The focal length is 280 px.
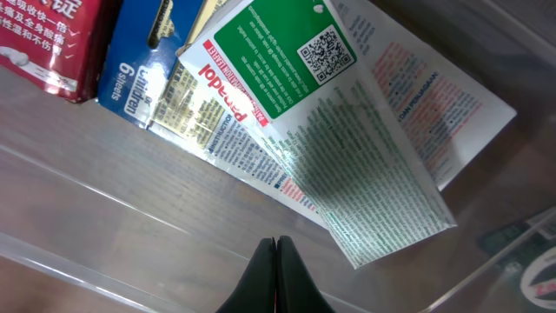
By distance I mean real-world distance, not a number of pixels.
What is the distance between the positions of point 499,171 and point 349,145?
0.127 m

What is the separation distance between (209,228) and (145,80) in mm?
116

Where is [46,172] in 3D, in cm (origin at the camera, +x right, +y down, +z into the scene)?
(-15.8, 1.2, 19.3)

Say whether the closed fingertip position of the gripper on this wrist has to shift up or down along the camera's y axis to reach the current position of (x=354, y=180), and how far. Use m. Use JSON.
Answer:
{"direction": "up", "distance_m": 0.025}

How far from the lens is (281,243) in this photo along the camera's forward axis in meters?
0.087

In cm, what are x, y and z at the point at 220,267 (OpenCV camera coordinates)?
(-4.3, 8.8, 22.1)

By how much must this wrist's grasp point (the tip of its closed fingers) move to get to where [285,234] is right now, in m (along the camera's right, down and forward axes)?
(0.007, 0.021, 0.106)

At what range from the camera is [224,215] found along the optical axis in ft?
0.648

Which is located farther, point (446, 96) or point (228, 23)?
point (446, 96)

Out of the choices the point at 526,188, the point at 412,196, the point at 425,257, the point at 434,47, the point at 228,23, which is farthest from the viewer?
the point at 425,257

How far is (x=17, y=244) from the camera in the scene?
22.6 cm

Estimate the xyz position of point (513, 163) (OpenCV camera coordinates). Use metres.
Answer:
(0.142, 0.005, 0.166)

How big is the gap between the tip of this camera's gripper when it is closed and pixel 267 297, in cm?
3.5

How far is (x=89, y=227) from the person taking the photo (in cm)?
21.2

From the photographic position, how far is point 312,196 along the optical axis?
0.118 meters

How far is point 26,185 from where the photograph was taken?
0.653 feet

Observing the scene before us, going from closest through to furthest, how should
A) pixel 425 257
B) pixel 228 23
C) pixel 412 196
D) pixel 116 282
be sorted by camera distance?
pixel 228 23
pixel 412 196
pixel 425 257
pixel 116 282

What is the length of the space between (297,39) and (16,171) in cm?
22.0

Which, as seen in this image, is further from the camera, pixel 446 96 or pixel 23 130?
pixel 23 130

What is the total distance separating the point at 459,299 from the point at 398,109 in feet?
0.605

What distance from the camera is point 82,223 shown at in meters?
0.211

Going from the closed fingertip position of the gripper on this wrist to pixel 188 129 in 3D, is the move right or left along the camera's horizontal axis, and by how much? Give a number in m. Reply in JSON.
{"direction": "left", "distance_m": 0.043}

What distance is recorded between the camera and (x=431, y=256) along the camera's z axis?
201 mm

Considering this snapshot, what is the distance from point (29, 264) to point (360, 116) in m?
0.293

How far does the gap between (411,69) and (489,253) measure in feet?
0.523

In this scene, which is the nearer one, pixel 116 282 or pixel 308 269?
pixel 308 269

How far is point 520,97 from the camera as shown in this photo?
15.0 centimetres
